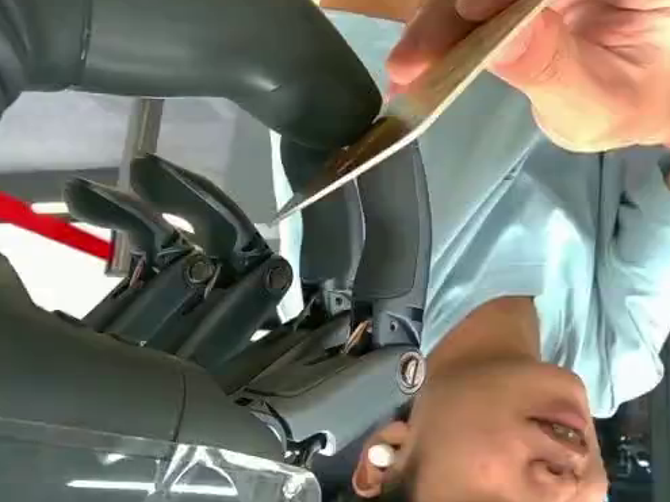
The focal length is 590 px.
Is the separation between the spot at (53,154) and the camera under 4.1 m? Return a boolean.
true
Report the depth value at the spot at (108,121). Measure in meters. Use a full sentence.
The distance between the lens and the spot at (108,121) is 2.54 m.
distance from camera to the spot at (14,156)? Measure in meters. Use a full sentence.
Seen from the camera, the spot at (14,156) lies at a depth of 2.89 m.
distance from camera to the spot at (49,183)? Measure in meters. Use a full sentence.
The spot at (49,183) has a depth from the camera of 3.05 m.
how far is the spot at (14,156) from the spot at (53,154) in real life
Measure in meters. Reply in plain English.
Straight-line distance, the spot at (53,154) to the spot at (14,156): 0.19 m.
